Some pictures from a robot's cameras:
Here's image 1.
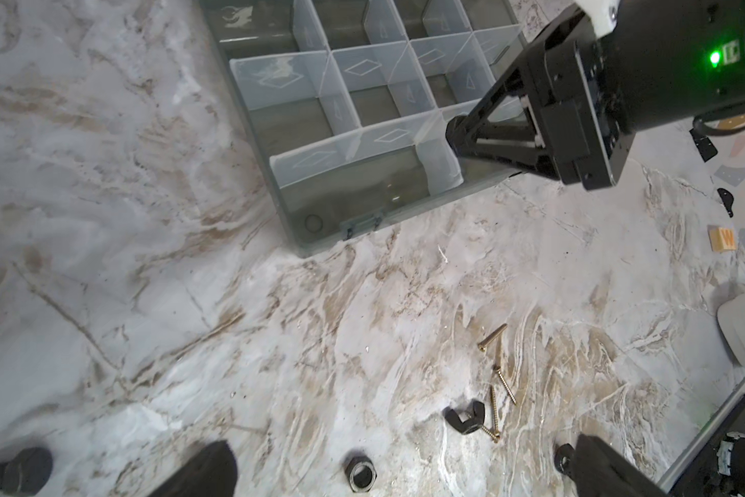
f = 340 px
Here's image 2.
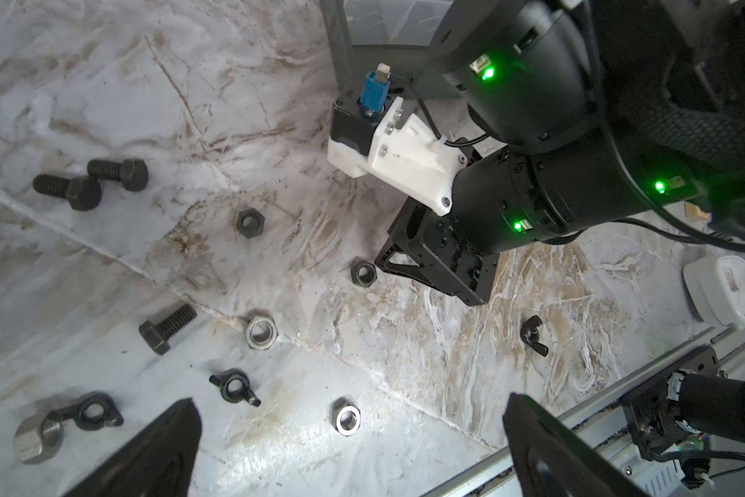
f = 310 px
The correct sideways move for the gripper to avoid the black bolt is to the right.
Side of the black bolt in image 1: left.
